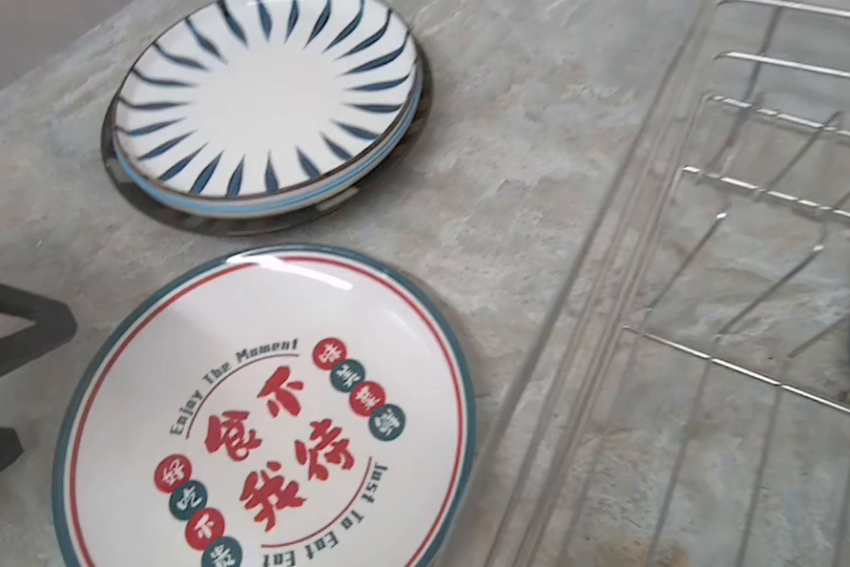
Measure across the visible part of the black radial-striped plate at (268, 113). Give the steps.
Real size: about 21.6 cm
Edge pixels: (114, 186), (414, 35)
Size in the image = sqrt((414 - 114)^2 + (186 - 35)^2) = 336 px
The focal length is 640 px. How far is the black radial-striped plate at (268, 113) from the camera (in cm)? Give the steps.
Depth = focal length * real size / size in the image = 640 * 21.6 / 336 = 41.1 cm
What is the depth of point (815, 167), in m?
0.376
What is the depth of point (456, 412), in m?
0.296
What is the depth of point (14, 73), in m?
0.581
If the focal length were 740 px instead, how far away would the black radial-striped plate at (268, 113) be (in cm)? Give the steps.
Depth = focal length * real size / size in the image = 740 * 21.6 / 336 = 47.6 cm
